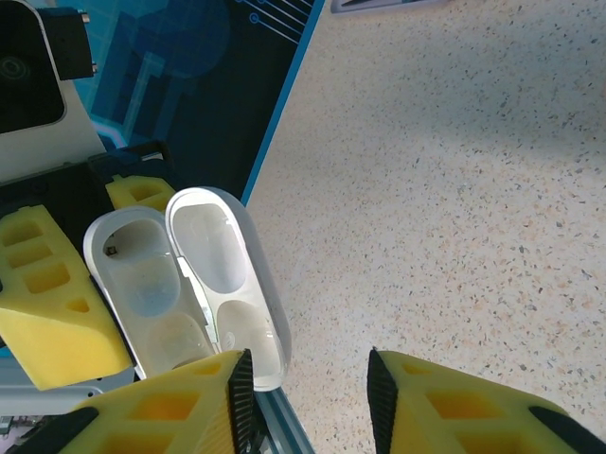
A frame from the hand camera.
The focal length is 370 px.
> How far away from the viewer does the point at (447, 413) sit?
Judging by eye, the point at (447, 413) is 2.7 in from the camera.
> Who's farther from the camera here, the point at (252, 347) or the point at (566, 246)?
Looking at the point at (252, 347) and the point at (566, 246), the one further back is the point at (566, 246).
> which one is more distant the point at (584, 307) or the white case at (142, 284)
Of the pair the point at (584, 307) and the white case at (142, 284), the one farther out is the point at (584, 307).
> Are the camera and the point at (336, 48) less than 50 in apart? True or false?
true
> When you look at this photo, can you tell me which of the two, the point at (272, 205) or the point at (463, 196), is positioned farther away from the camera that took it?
Between the point at (272, 205) and the point at (463, 196), the one lying at greater depth is the point at (272, 205).
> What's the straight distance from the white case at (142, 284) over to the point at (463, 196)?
From the white case at (142, 284) to the point at (463, 196) it is 10.3 in.
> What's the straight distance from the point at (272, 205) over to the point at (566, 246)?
The actual distance between the point at (272, 205) and the point at (566, 246) is close to 17.4 in.
